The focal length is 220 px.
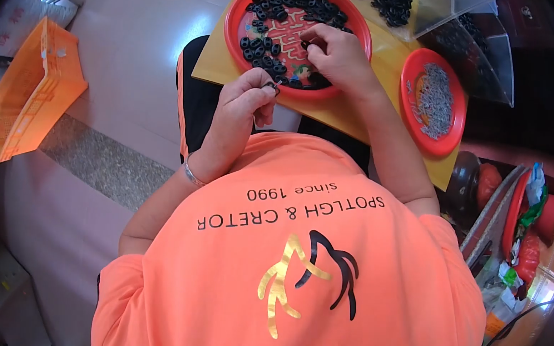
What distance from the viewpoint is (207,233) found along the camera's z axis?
0.538 ft

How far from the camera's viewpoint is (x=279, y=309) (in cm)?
12.7

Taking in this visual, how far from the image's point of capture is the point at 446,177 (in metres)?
0.42

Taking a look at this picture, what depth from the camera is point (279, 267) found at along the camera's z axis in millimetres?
152

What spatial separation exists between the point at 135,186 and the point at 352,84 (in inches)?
36.26

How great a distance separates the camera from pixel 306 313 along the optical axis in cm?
11.9

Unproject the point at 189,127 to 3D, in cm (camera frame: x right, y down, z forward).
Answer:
(-17.0, -9.2, 39.8)

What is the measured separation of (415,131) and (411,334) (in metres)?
0.38

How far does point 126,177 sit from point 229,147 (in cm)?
83.2

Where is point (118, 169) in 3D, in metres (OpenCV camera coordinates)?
(-0.703, -0.040, 0.796)

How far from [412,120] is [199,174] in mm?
397

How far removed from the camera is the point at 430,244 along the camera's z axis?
16.3cm

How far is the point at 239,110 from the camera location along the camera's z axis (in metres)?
0.21

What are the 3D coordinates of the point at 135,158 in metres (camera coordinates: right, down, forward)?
(-0.600, -0.078, 0.792)

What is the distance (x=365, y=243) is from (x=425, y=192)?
0.20 m

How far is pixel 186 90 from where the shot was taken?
387 millimetres

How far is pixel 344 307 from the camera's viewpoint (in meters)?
0.13
